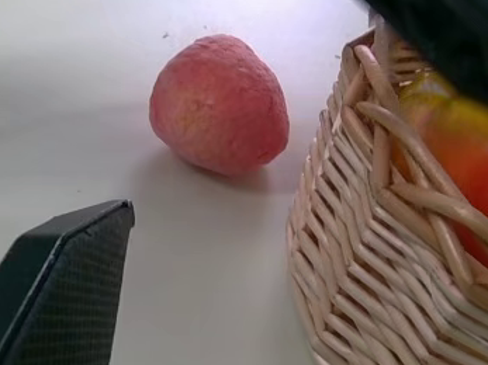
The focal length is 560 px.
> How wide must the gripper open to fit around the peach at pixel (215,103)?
About 6.1 cm.
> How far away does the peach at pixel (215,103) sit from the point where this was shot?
Maybe 23.6 cm.
